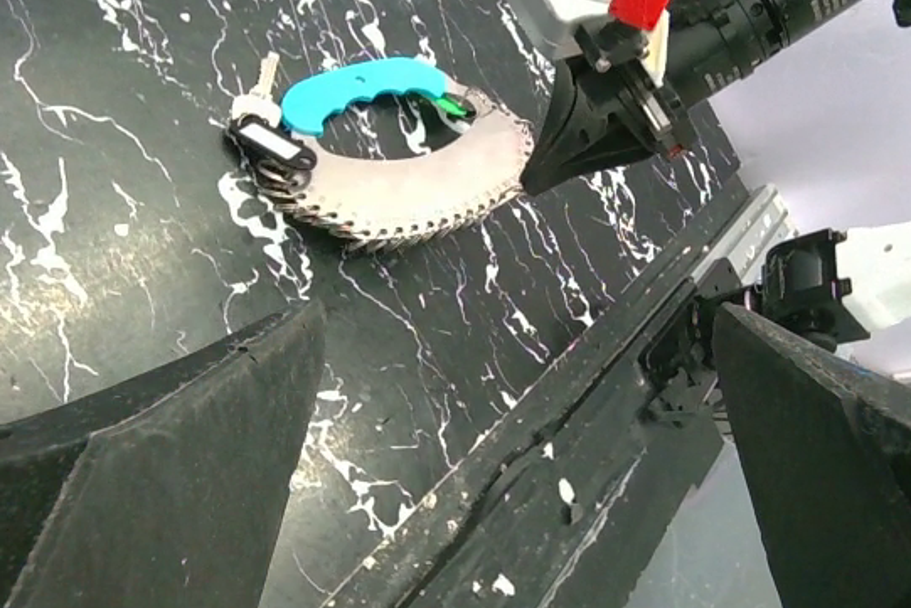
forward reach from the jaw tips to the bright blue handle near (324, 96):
8.9 in.
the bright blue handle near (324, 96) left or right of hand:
Left.
